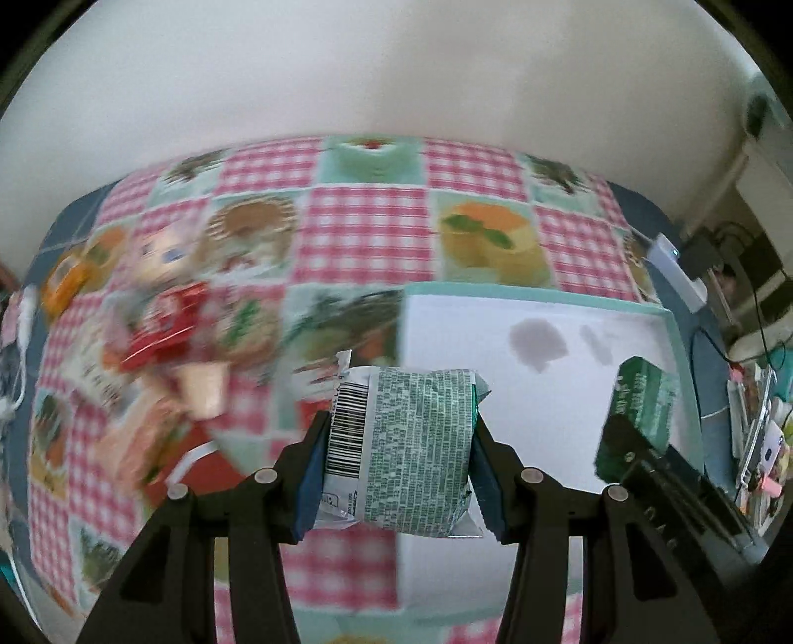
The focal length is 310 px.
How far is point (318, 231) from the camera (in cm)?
26.0
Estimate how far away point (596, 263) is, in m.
0.27
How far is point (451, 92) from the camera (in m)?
0.28
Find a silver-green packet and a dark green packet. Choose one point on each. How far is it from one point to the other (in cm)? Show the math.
Silver-green packet: at (400, 428), depth ≈ 9.6 cm
Dark green packet: at (645, 392), depth ≈ 11.8 cm
Offset across the image ≈ 12.9 cm
Depth offset = 11.8 − 9.6 = 2.2 cm
Straight-line distance = √(offset across the image² + depth offset²) = √(12.9² + 2.2²) = 13.1 cm
